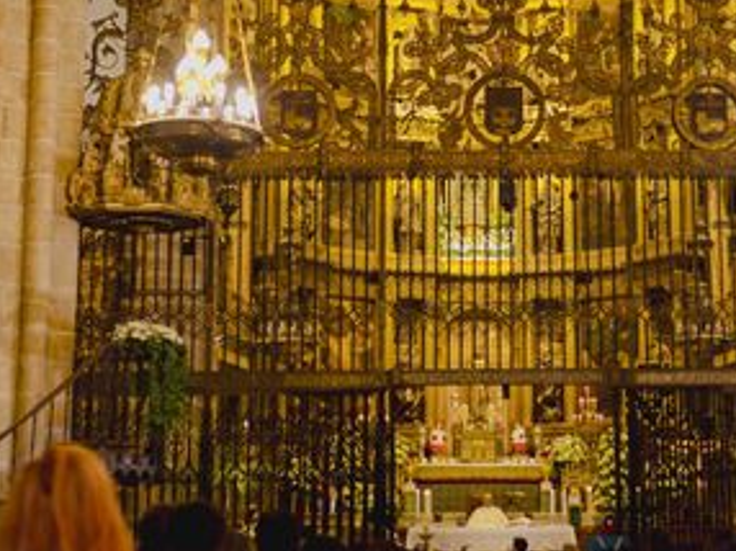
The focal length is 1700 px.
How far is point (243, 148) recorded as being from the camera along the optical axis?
11.7 meters

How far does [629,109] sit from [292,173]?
9.09 ft

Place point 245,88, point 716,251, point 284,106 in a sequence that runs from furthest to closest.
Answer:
1. point 716,251
2. point 284,106
3. point 245,88

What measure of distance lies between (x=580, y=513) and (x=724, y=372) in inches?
273

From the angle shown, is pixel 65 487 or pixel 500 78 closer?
pixel 65 487

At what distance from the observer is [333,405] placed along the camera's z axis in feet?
47.4

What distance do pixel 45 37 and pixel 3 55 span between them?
14.0 inches

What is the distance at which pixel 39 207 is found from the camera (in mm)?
12467

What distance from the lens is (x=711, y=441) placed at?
14263 mm

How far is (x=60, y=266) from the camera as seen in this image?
1277 centimetres

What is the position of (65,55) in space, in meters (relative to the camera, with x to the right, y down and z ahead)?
(-2.25, -1.64, 12.84)

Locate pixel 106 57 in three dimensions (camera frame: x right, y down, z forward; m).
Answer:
(-2.88, -2.41, 19.01)

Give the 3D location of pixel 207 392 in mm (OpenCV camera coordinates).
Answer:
(-1188, 868, 12736)

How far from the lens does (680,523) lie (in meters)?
14.2

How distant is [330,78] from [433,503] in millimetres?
7442

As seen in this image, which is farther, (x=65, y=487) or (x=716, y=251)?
(x=716, y=251)

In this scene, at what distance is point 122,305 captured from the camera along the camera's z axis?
51.0 feet

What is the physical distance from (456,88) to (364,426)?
2721mm

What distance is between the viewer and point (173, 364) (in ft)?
39.5

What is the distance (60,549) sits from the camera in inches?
147

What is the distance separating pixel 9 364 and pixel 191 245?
2.17 m

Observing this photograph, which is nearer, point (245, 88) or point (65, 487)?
point (65, 487)

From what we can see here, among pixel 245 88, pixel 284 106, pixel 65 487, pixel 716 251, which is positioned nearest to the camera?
pixel 65 487
